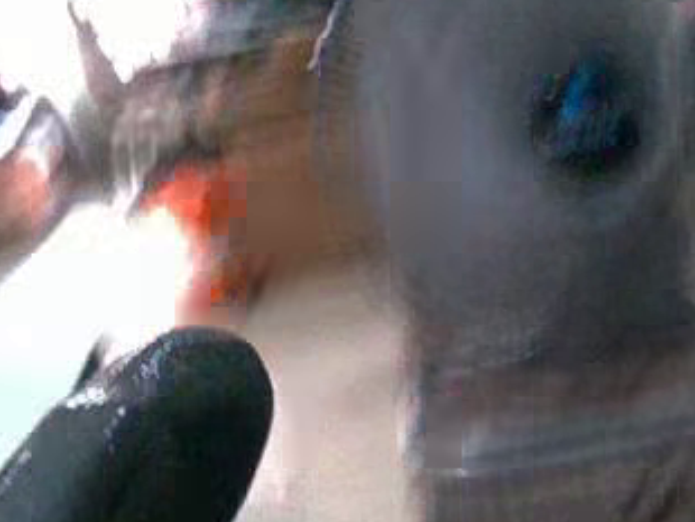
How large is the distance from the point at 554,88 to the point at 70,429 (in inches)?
29.77

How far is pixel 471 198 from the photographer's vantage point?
32.06 inches

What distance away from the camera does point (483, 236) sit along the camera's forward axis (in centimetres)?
83.3

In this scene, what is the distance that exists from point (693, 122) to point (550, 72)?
139 mm

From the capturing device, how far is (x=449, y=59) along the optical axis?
0.80 meters

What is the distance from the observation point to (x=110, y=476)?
0.237 feet

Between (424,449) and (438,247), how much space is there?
0.19m

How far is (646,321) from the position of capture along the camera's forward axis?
35.09 inches

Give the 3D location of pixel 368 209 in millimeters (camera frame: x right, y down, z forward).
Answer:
(21, -49, 877)

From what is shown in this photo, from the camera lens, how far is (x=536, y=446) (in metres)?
0.79

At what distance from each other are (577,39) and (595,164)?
0.11m

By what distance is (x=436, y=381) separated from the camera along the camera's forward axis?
925 mm

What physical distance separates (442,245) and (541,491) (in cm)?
24.4

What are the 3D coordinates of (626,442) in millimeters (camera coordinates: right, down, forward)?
(245, 161, 777)

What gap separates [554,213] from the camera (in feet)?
2.61

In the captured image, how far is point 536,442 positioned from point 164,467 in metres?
0.76

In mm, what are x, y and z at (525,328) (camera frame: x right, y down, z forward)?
(179, 68, 902)

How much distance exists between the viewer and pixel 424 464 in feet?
2.67
